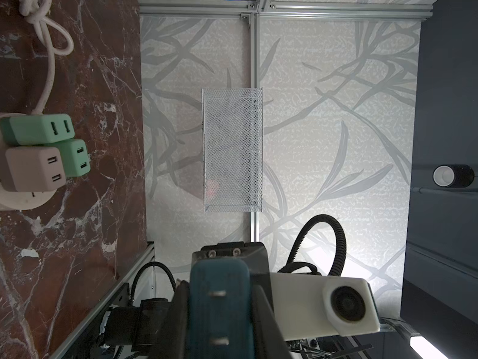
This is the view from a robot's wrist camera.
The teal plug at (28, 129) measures 0.03 meters across.
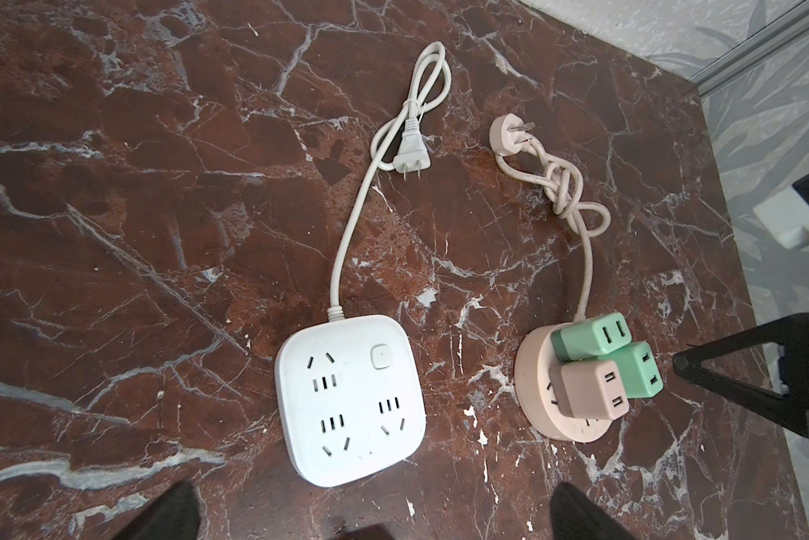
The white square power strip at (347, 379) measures 0.10 meters across.
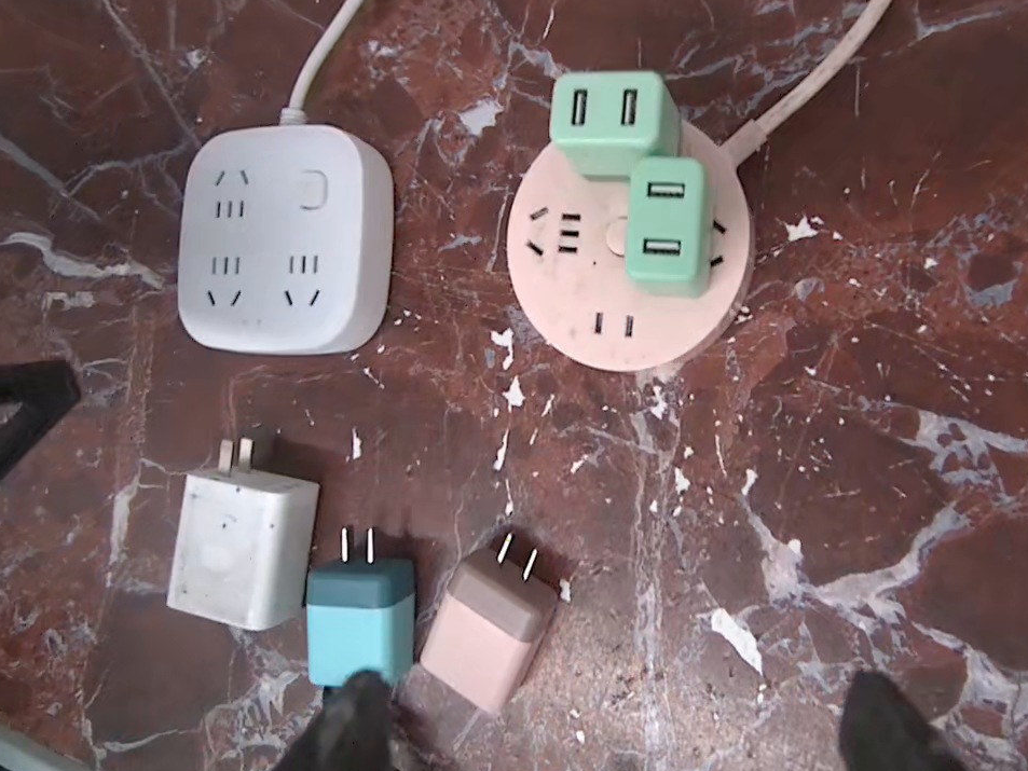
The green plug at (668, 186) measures 0.03 meters across.
